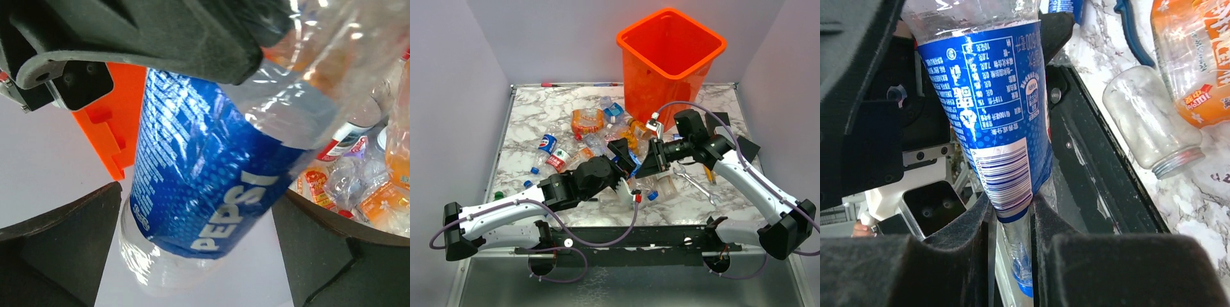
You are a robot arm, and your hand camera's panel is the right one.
[request] What depth would a depth sensor at the camera report for the point at (980, 239)?
[reply] About 7.1cm.
[request] The blue handle at (1134, 35) and the orange-labelled bottle at (1198, 58): which is further from the camera?
[reply] The blue handle lies farther out.
[request] I need to know: is the point at (1085, 32) nearer the camera than the point at (847, 119) is?
[reply] no
[request] Which has the larger depth value, the point at (947, 98) or the point at (1188, 59)?
[reply] The point at (1188, 59) is farther.
[request] Depth reading at the point at (1197, 222)?
[reply] Looks like 29.8cm.
